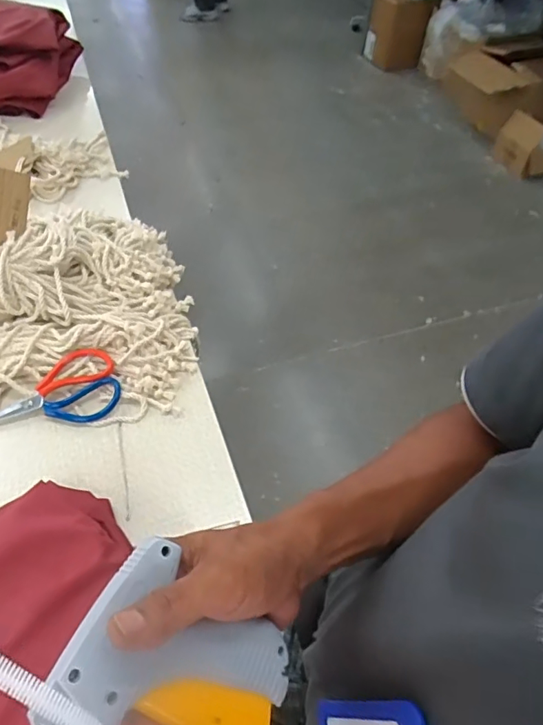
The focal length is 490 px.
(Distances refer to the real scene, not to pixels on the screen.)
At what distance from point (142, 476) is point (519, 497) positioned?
46.2 centimetres

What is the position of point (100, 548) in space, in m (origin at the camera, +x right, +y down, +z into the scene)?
(-0.157, 0.168, 0.436)

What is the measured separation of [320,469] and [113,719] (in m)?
1.237

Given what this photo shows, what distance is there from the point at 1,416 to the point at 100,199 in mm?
542

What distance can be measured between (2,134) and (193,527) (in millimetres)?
982

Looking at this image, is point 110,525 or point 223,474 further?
point 223,474

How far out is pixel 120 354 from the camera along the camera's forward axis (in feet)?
2.235

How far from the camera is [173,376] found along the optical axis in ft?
2.230

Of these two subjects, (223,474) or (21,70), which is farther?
(21,70)

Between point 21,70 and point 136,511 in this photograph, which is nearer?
point 136,511

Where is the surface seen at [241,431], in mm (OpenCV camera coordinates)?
(-98, 204, 1463)

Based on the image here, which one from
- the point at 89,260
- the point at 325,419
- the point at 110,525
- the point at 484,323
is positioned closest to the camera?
the point at 110,525

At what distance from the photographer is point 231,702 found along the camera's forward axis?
0.861 feet

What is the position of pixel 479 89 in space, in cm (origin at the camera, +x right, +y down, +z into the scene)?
(90.8, -121.4, 225.1)

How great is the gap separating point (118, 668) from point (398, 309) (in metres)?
1.745

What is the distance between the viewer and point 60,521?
0.442 m

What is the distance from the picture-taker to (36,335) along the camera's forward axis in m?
0.664

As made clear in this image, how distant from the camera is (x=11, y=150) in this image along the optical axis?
0.926 meters

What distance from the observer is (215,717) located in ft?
0.836

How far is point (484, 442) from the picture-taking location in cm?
36.6

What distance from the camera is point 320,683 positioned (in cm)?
34.1

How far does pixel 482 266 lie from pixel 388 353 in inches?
22.48

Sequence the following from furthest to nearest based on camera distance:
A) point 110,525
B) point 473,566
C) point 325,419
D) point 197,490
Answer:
point 325,419
point 197,490
point 110,525
point 473,566
